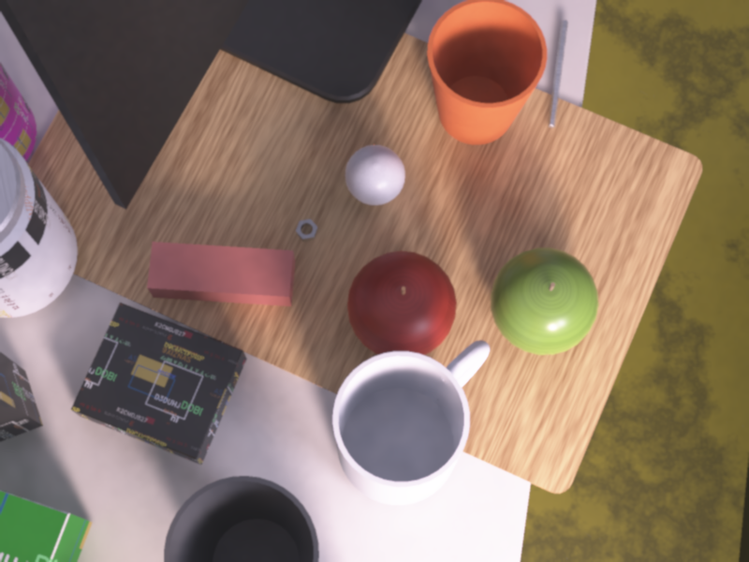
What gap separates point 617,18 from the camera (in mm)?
1787

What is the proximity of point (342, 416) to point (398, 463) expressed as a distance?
2.52 inches

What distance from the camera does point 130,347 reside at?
0.83m

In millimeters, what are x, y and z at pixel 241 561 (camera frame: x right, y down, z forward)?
(-84, 176, 822)

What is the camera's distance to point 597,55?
5.815ft

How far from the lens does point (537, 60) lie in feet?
2.71

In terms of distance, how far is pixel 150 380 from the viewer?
2.709 feet

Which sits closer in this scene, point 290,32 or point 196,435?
point 196,435

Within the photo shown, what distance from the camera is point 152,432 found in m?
0.82

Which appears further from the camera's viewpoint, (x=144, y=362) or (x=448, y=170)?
(x=448, y=170)

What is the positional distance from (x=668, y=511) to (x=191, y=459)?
93.7 cm

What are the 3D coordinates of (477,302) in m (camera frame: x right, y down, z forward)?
(0.069, 0.014, 0.868)

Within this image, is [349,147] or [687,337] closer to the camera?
[349,147]

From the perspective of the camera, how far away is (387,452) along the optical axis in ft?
2.75

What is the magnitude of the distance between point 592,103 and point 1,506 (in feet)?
3.84

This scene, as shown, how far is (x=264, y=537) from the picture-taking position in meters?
0.83

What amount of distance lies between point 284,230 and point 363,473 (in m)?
0.21
